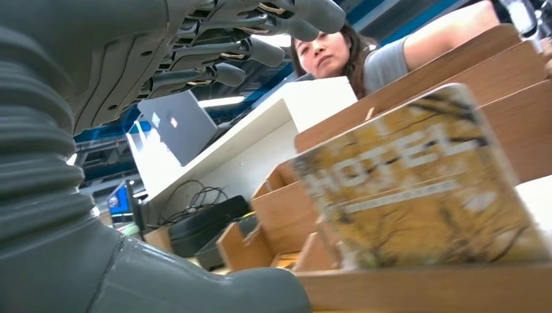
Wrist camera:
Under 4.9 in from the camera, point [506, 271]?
Yep
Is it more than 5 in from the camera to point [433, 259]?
Nope
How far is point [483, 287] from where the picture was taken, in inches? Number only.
2.6
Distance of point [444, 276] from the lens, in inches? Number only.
2.8
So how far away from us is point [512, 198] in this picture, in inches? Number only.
2.3
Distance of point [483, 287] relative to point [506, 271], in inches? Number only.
0.3
